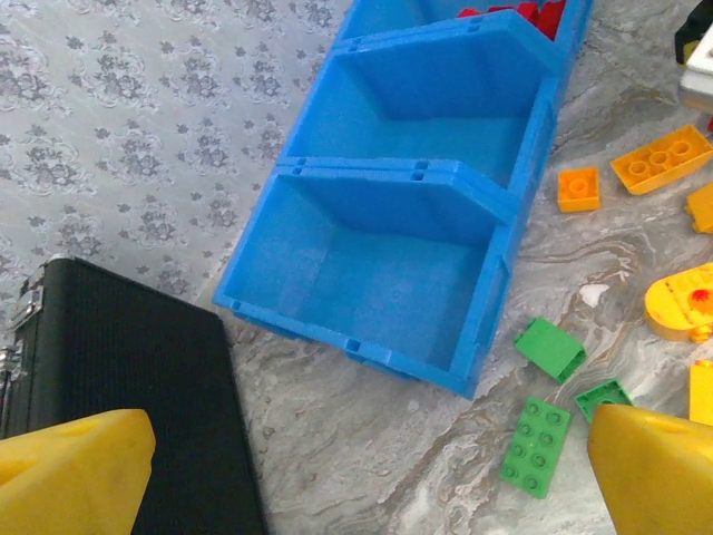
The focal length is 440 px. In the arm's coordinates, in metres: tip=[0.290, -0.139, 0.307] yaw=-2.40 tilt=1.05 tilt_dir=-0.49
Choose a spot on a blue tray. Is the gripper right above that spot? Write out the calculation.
Blue tray: pixel (390, 167)
Going straight down, the gripper lands at: (572, 487)
Error right in the image ≈ -0.074 m
Error up in the image ≈ 0.239 m
Image right, in the arm's axes = (cos(yaw), sin(yaw)) = (cos(-2.40), sin(-2.40)) = (-0.737, -0.675)
Image up, in the arm's axes = (-sin(yaw), cos(yaw)) = (0.675, -0.737)
Move = error right · image right + error up · image up = -0.074 · (-0.737, -0.675) + 0.239 · (0.675, -0.737) = (0.216, -0.126) m
Goal = tip + move = (0.290, -0.139) + (0.216, -0.126) = (0.506, -0.265) m
Length of the move = √(0.216² + (-0.126)²) = 0.250 m
Lined up (within 0.02 m)? 0.250 ≥ 0.02, so no
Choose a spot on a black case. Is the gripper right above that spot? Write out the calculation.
Black case: pixel (113, 369)
Going straight down, the gripper lands at: (572, 487)
Error right in the image ≈ -0.315 m
Error up in the image ≈ 0.090 m
Image right, in the arm's axes = (cos(yaw), sin(yaw)) = (cos(-2.40), sin(-2.40)) = (-0.737, -0.675)
Image up, in the arm's axes = (-sin(yaw), cos(yaw)) = (0.675, -0.737)
Move = error right · image right + error up · image up = -0.315 · (-0.737, -0.675) + 0.090 · (0.675, -0.737) = (0.293, 0.146) m
Goal = tip + move = (0.290, -0.139) + (0.293, 0.146) = (0.583, 0.007) m
Length of the move = √(0.293² + 0.146²) = 0.327 m
Lined up (within 0.02 m)? 0.327 ≥ 0.02, so no
